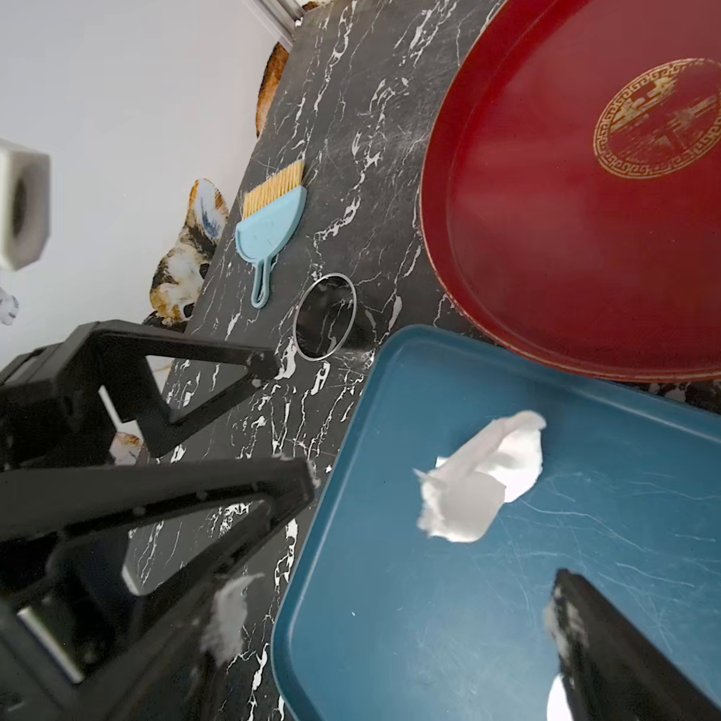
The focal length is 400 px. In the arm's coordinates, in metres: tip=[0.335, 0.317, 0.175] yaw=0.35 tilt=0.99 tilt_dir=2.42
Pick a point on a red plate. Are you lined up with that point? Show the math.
Red plate: at (705, 178)
Where the gripper would land if it went straight down: (569, 560)
Offset right in the picture ≈ 0.097 m
Offset up in the picture ≈ 0.182 m
Picture right, in the arm's axes = (cos(yaw), sin(yaw)) = (cos(0.35), sin(0.35)) = (0.939, 0.343)
Picture up, in the arm's axes = (-sin(yaw), cos(yaw)) = (-0.343, 0.939)
Move = offset right * picture right + offset up * picture up = 0.097 * (0.939, 0.343) + 0.182 * (-0.343, 0.939) = (0.029, 0.204) m
Target = tip + move = (0.335, 0.317) + (0.029, 0.204) = (0.364, 0.521) m
Distance to move = sqrt(0.029^2 + 0.204^2) = 0.206 m
Lined up (within 0.02 m)? 0.206 >= 0.02, so no
